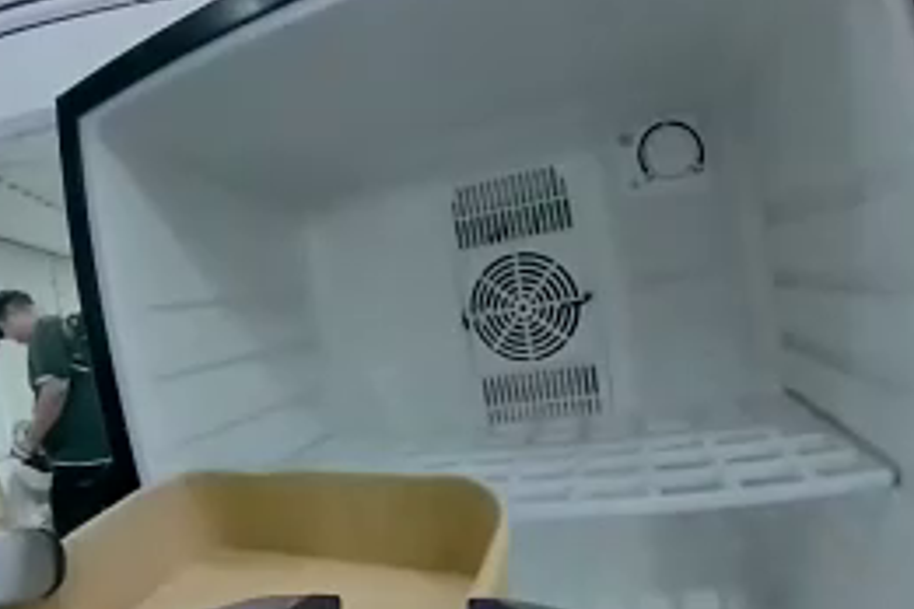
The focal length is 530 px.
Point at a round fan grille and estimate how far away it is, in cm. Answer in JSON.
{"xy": [523, 313], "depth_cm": 38.2}
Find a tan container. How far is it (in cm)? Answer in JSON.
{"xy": [383, 544], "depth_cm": 18.1}
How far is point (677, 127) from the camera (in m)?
0.331
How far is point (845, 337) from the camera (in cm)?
21.7
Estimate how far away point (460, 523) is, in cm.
16.6
